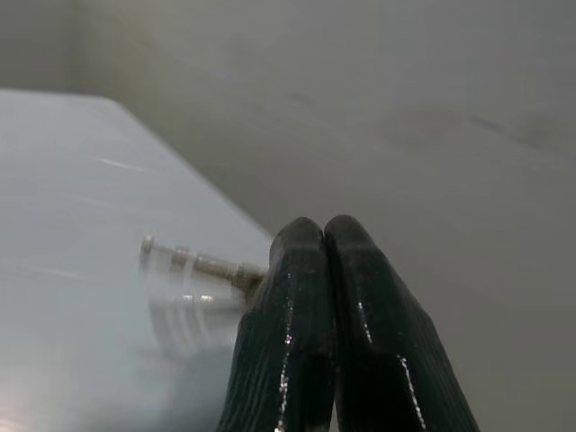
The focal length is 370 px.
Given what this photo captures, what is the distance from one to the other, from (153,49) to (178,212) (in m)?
0.653

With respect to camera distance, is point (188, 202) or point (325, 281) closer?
point (325, 281)

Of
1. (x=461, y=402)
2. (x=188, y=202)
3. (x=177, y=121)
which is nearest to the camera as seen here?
(x=461, y=402)

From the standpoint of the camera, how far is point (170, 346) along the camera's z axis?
0.705ft

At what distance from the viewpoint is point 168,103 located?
855mm

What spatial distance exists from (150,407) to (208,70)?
0.740 metres

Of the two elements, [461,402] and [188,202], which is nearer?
[461,402]

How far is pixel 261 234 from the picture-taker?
37.2 centimetres

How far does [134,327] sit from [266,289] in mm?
189

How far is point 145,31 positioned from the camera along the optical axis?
0.881m

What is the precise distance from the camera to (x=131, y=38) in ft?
3.068

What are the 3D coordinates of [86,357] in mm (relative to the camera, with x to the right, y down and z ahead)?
(-110, 79, 198)

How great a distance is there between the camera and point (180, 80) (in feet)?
2.703

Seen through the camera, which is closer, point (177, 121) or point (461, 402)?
point (461, 402)

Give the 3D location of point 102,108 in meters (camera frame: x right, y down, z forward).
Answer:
(-0.399, -0.222, 0.783)

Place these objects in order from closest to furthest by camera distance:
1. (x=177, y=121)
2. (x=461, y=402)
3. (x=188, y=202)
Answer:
1. (x=461, y=402)
2. (x=188, y=202)
3. (x=177, y=121)

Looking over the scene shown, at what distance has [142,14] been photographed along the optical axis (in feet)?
2.890

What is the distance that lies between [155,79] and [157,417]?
0.857m

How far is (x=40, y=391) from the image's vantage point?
0.177m

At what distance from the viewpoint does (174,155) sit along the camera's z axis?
568 mm

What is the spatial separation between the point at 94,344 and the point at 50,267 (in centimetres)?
8.9

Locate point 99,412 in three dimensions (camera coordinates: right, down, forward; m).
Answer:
(-0.089, 0.094, 0.171)

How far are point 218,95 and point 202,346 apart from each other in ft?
2.189
